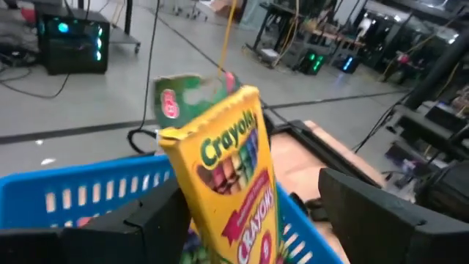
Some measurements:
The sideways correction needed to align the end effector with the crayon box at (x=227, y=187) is 1.3 centimetres left.
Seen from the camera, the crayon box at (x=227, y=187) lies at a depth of 8.9 centimetres.
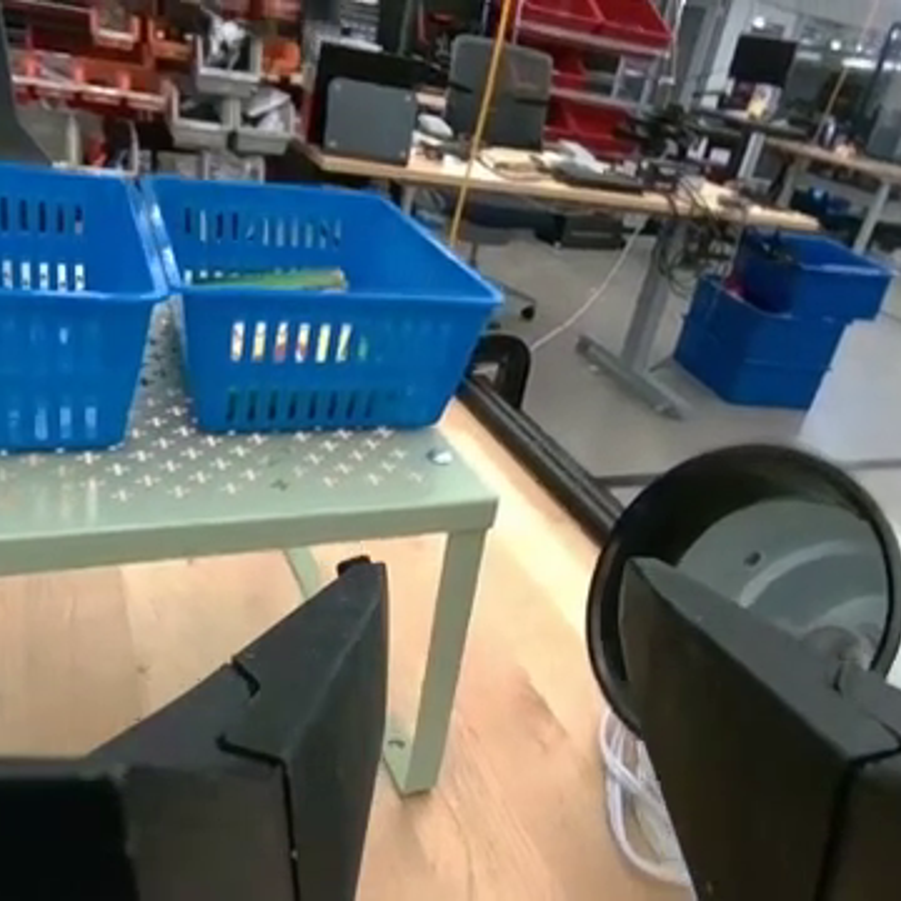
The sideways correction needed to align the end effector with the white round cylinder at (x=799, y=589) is 15.3 centimetres right.
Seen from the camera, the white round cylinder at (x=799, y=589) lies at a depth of 35.1 centimetres.
